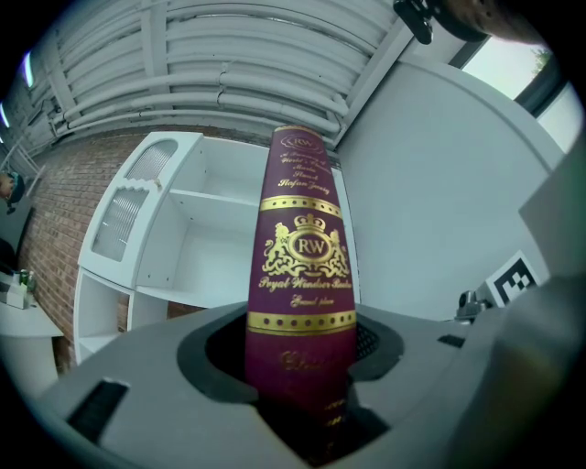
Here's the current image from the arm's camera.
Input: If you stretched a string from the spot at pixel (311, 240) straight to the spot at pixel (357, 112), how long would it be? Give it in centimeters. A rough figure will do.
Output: 148 centimetres.
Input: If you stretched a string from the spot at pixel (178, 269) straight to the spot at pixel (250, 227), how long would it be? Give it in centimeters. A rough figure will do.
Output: 37 centimetres.
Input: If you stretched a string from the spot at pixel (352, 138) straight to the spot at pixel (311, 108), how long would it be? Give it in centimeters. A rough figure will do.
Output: 46 centimetres.
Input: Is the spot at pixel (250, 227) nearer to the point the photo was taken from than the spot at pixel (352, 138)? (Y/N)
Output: Y.
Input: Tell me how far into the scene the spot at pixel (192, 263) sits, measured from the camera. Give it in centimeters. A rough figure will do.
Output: 52 centimetres.
